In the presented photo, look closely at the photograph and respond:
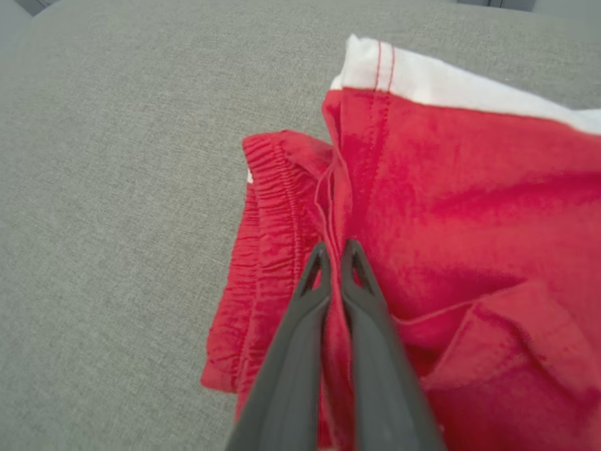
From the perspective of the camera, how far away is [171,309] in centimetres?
16.9

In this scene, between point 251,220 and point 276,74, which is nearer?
point 251,220

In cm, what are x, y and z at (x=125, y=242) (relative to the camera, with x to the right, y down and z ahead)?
(-10.5, 1.0, 19.3)

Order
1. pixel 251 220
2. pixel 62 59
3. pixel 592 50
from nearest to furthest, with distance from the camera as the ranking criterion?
pixel 251 220 < pixel 592 50 < pixel 62 59

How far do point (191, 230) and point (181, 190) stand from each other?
0.097ft

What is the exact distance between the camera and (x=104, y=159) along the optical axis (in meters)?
0.223

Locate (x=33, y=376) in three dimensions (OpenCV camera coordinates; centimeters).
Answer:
(-15.4, 8.7, 18.2)

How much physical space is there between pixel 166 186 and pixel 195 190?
2.1cm

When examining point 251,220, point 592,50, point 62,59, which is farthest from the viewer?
point 62,59

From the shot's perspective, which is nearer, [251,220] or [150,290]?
[251,220]

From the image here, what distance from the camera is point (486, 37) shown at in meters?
0.194

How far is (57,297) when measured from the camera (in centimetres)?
19.4

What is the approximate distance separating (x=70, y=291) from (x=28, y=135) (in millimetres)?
158

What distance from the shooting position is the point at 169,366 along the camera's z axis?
0.159 metres

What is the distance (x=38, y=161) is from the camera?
0.244 m

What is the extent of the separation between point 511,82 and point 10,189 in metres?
0.358

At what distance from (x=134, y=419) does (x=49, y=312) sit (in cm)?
8.9

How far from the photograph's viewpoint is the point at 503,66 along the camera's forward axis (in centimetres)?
18.0

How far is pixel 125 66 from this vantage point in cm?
26.1

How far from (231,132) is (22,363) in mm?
186

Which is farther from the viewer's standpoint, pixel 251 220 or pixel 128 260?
pixel 128 260

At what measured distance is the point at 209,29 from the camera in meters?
0.258

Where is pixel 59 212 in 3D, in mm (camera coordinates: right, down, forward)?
(-164, -9, 218)
